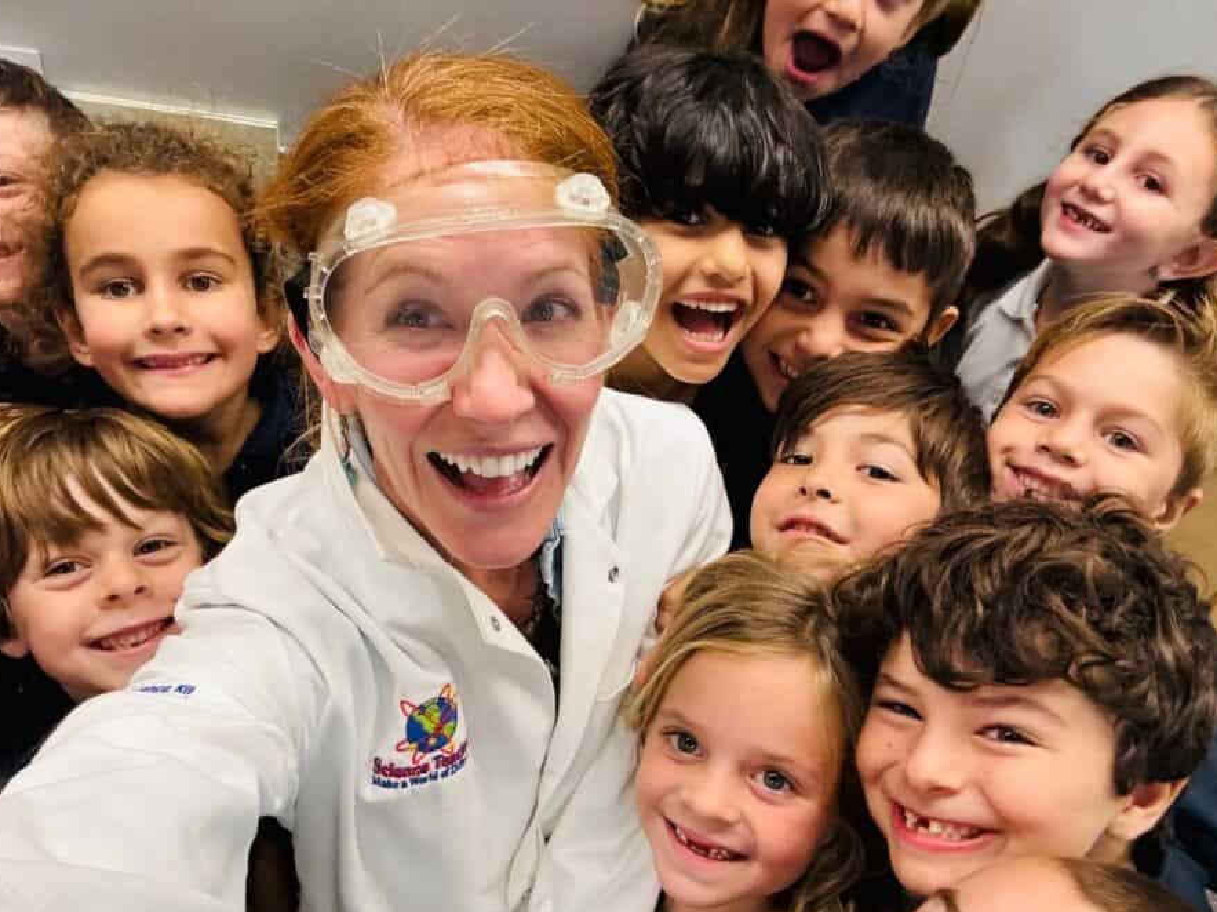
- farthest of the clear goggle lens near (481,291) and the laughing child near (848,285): laughing child
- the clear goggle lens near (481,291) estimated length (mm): 161
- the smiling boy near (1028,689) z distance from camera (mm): 518
